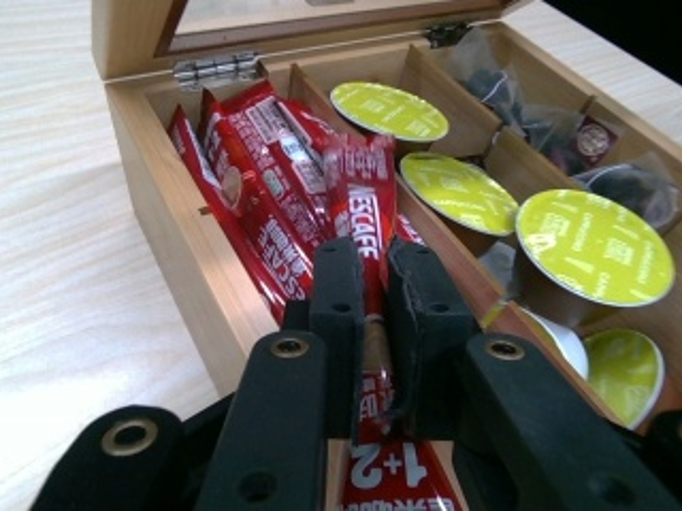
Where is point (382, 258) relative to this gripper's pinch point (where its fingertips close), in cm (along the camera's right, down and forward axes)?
(0.2, -0.6, 0.2)

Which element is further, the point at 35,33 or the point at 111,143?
the point at 35,33

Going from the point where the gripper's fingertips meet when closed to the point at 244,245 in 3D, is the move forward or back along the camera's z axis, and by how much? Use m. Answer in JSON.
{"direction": "forward", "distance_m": 0.040}

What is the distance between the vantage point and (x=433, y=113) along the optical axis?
0.208 metres

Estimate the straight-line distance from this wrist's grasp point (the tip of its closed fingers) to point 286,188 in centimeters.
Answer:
6.6

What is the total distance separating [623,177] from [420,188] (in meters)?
0.104

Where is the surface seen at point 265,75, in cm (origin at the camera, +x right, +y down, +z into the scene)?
(-3.3, -7.9, 20.2)

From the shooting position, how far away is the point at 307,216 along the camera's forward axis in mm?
157

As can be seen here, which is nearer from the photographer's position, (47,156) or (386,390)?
(386,390)

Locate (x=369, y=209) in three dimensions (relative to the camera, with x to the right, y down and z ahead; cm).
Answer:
(0.8, -1.3, 13.1)

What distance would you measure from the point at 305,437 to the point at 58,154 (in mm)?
261

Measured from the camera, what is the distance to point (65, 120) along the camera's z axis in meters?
0.269

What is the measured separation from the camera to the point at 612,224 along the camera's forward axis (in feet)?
0.546

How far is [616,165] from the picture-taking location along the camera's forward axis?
0.696 feet

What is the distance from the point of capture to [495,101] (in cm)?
23.4

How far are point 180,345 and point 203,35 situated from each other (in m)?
0.126

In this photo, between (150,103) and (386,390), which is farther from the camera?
(150,103)

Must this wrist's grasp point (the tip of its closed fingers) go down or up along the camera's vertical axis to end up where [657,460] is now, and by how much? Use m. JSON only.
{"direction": "down", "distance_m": 0.018}

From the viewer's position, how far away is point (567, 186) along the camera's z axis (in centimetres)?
18.7

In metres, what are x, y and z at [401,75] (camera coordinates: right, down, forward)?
(0.032, -0.095, 0.245)

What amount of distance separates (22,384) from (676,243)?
29.4 cm

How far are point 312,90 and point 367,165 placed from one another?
7.2 centimetres

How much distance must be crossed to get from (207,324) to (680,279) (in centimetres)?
16.6

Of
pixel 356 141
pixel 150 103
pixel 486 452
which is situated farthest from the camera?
pixel 150 103

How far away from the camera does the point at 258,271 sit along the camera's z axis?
14.7cm

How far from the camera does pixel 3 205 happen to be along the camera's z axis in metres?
0.223

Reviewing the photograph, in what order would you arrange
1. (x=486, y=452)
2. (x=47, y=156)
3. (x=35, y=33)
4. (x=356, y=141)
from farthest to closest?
(x=35, y=33), (x=47, y=156), (x=356, y=141), (x=486, y=452)
